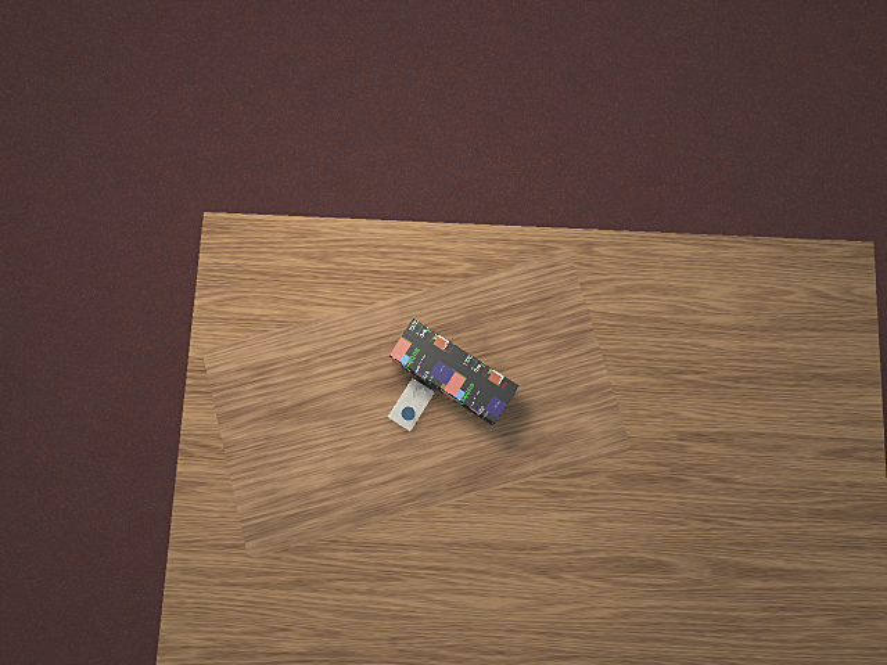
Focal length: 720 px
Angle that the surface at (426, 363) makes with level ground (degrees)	0
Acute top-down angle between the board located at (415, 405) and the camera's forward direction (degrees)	32
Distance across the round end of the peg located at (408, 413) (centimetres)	2
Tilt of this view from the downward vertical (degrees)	9
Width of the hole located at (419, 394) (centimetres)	2
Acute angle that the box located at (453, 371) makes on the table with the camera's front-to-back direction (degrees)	58
